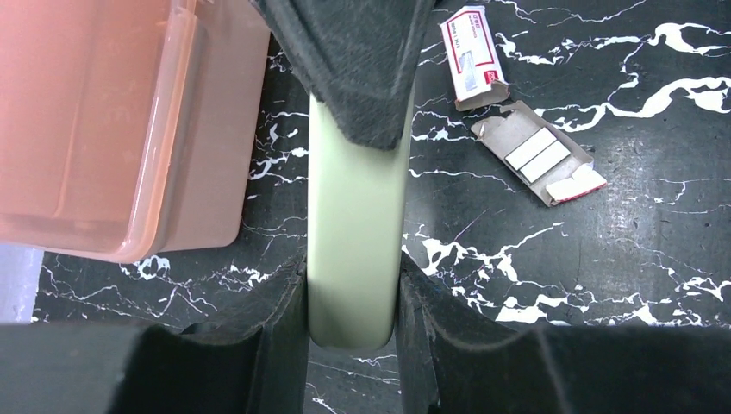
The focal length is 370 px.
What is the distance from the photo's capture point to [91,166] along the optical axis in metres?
0.20

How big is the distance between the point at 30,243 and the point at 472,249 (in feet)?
0.89

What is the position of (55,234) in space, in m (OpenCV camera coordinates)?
(-0.164, 0.013, 0.199)

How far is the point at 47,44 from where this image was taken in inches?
7.20

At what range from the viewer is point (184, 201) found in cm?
26.1

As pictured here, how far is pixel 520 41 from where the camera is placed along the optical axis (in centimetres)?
27.6

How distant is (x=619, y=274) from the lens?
23.5cm

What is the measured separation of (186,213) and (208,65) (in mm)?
108

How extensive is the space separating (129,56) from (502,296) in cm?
28.2

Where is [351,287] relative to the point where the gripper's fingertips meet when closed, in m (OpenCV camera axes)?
(0.000, 0.005, -0.039)

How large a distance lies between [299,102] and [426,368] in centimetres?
30.3

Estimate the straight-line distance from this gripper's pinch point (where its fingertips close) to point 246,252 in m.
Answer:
0.21

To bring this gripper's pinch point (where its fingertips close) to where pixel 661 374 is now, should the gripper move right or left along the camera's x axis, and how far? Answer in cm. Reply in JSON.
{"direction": "right", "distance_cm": 2.8}

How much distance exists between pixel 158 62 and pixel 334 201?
19.8cm

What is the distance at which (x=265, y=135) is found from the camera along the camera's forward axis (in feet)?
1.14

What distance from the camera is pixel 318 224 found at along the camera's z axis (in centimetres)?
10.5

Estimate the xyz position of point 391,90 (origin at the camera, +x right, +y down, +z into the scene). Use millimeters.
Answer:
(8, -27, 85)

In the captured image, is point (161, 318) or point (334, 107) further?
point (161, 318)

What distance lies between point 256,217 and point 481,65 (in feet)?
0.73

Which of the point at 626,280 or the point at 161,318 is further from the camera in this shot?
the point at 161,318

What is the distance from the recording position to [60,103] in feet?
0.62

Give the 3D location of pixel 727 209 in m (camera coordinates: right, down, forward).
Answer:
(0.221, -0.001, 0.221)

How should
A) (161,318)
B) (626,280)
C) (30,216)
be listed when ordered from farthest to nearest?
(161,318), (626,280), (30,216)

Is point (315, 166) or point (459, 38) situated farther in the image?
point (459, 38)

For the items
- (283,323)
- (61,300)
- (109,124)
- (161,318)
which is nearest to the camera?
(283,323)

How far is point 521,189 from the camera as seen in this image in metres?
0.26

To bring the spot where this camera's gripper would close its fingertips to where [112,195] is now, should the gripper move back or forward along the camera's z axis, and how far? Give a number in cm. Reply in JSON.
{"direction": "forward", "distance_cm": 6.6}
